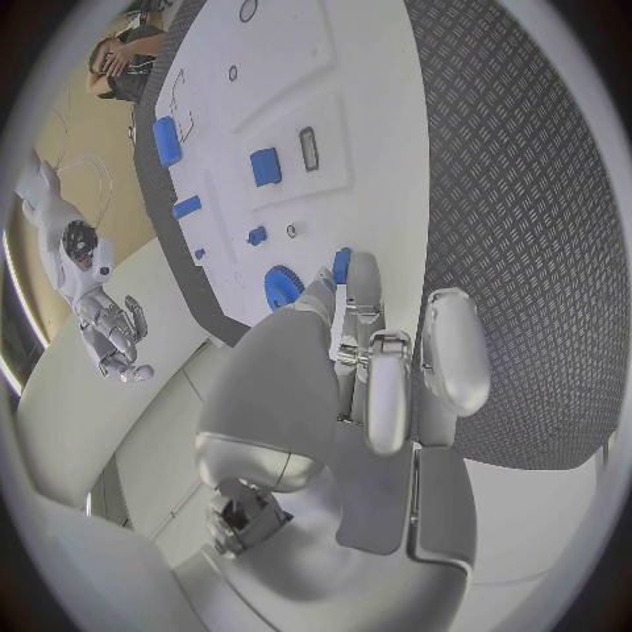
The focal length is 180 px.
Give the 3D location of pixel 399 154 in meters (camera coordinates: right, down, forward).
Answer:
(0.049, -0.080, 0.084)

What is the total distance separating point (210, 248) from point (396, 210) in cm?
25.6

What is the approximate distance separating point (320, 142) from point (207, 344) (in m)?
1.347

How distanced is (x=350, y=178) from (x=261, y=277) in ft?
0.489

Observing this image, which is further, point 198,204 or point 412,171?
point 198,204

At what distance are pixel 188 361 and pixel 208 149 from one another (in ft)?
4.148

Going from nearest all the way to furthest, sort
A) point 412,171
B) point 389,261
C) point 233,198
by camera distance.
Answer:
point 412,171, point 389,261, point 233,198

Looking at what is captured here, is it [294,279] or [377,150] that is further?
[294,279]

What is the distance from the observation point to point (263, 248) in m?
0.188

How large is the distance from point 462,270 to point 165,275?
1.407 meters

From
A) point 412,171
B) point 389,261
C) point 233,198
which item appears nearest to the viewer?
point 412,171

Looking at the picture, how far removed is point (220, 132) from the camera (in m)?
0.133

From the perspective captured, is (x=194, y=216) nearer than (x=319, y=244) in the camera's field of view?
No

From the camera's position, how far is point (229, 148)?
139 millimetres

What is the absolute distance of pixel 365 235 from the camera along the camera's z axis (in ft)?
0.408

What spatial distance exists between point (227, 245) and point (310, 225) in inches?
5.53

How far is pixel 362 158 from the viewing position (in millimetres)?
97

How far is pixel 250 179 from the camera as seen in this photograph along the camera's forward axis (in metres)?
0.146

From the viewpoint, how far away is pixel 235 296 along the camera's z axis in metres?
0.279

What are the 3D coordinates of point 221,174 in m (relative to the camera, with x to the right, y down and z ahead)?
(-0.110, -0.132, 0.162)

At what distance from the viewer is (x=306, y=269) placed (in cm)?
17.2

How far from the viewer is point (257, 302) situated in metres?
0.251

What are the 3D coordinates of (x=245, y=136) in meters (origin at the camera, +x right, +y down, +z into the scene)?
(-0.067, -0.134, 0.124)
